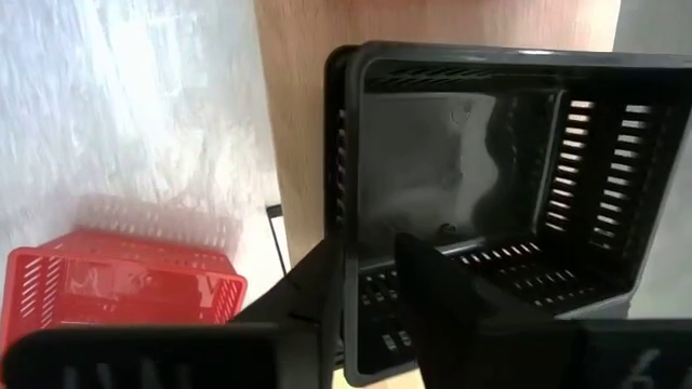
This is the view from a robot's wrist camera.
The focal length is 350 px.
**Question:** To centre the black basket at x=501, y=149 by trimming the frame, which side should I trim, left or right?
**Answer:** Left.

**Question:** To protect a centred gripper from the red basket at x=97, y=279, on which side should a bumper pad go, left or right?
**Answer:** Left.

